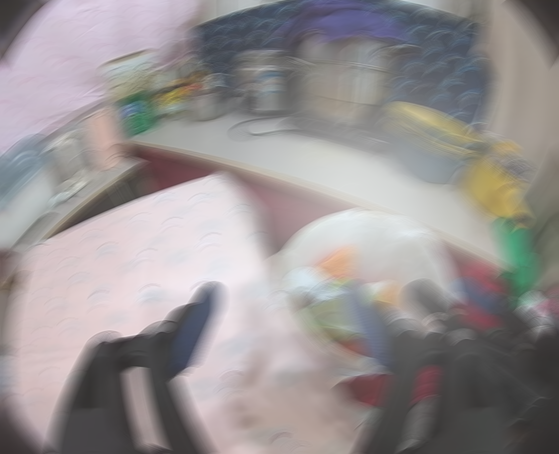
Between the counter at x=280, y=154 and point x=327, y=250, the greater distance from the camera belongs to the counter at x=280, y=154.
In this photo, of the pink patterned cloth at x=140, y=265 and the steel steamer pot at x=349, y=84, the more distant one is the steel steamer pot.
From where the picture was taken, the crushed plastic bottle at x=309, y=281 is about 261 millimeters away.
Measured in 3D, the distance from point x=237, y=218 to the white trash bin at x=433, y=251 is 326 millimeters.
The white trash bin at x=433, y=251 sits 264 millimeters from the camera.
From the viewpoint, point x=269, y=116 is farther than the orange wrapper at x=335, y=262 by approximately 335 millimeters.
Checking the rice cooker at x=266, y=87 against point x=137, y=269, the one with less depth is point x=137, y=269.
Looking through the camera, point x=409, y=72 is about 548 millimeters away.
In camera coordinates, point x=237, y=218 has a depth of 361 millimeters.
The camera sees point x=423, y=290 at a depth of 120 millimeters.
